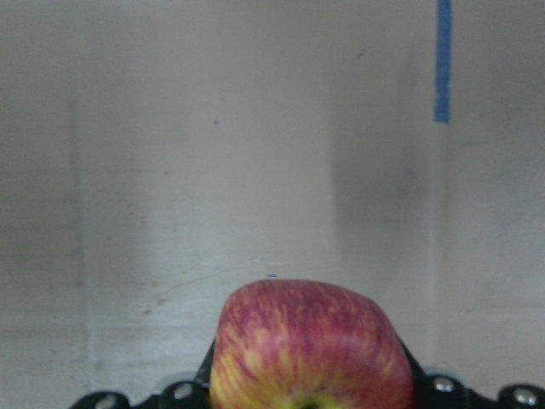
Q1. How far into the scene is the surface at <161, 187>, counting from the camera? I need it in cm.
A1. 27

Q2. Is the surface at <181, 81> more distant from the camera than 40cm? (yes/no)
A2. No

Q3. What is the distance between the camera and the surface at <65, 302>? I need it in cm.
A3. 28

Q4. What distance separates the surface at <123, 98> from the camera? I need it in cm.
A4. 27

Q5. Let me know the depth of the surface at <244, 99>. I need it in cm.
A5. 27

